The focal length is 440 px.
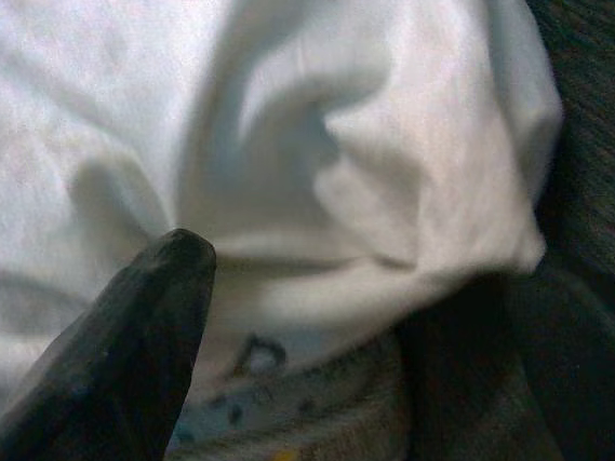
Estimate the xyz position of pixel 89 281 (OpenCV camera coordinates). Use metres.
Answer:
(-0.047, 0.011, 0.096)

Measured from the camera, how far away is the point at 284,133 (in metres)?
0.093

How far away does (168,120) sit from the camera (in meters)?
0.088

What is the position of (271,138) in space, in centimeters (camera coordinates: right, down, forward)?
(-0.7, -1.9, 9.3)

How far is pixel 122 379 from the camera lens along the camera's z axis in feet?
0.199

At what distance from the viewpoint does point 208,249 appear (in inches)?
3.61

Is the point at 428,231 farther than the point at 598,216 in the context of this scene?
No

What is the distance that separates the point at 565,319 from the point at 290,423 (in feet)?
0.478

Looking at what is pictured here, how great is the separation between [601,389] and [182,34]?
95 millimetres

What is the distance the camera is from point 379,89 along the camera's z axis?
0.087 m

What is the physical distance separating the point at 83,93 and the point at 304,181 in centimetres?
5.0

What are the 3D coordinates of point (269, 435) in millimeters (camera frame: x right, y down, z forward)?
(-16, 88, 187)

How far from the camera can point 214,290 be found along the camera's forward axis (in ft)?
0.342

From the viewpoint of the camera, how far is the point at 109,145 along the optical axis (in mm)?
92

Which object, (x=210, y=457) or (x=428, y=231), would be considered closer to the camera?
(x=428, y=231)

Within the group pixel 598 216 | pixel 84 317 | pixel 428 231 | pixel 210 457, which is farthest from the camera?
pixel 210 457

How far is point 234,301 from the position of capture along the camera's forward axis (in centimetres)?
10.6

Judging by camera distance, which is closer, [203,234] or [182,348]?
[182,348]

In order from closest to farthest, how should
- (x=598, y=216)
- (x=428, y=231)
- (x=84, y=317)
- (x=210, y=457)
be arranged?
(x=84, y=317) < (x=428, y=231) < (x=598, y=216) < (x=210, y=457)

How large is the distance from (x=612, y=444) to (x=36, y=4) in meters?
0.133

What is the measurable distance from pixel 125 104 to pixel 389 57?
0.054 metres

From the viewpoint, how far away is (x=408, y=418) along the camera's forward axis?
218mm

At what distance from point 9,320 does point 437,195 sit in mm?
94
